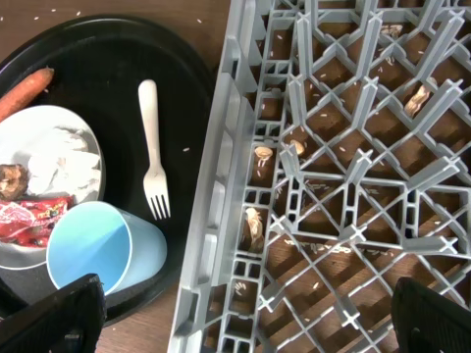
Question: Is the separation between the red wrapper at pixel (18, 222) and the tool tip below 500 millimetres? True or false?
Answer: True.

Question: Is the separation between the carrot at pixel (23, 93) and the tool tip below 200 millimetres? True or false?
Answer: False.

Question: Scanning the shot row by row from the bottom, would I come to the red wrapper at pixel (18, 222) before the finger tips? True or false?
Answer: False.

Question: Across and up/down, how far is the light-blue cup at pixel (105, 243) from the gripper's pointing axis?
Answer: Left by 135 millimetres, down by 116 millimetres.

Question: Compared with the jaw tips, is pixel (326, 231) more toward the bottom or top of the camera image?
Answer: Top.

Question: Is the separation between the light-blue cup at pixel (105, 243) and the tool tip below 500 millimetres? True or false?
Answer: True.

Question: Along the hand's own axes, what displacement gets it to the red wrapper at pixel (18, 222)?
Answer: Left by 255 millimetres, down by 123 millimetres, forward by 228 millimetres.

